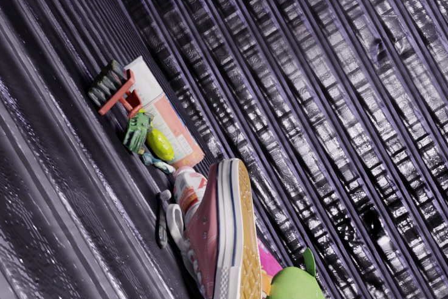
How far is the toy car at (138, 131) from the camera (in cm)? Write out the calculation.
Opposite edges: (147, 112), (128, 150)
Actual span across the view ~ 6.1 cm
Span in pixels = sqrt((147 - 128)**2 + (150 - 112)**2) = 42 px
Focal length ~ 560 px
Depth = focal length * actual span / span in pixels = 560 * 6.1 / 42 = 81.3 cm
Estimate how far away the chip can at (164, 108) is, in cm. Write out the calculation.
Opposite edges: (126, 64), (192, 166)
Actual span across the view ~ 21.9 cm
Span in pixels = sqrt((192 - 126)**2 + (166 - 64)**2) = 121 px
Depth = focal length * actual span / span in pixels = 560 * 21.9 / 121 = 101.4 cm
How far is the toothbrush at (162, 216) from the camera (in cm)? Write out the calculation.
Opposite edges: (164, 190), (162, 248)
Actual span across the view ~ 7.2 cm
Span in pixels = sqrt((164 - 162)**2 + (248 - 190)**2) = 58 px
Depth = focal length * actual span / span in pixels = 560 * 7.2 / 58 = 69.5 cm
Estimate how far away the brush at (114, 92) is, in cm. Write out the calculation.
Opposite edges: (112, 59), (131, 118)
Actual span across the view ~ 8.6 cm
Span in pixels = sqrt((131 - 112)**2 + (118 - 59)**2) = 62 px
Depth = focal length * actual span / span in pixels = 560 * 8.6 / 62 = 77.7 cm
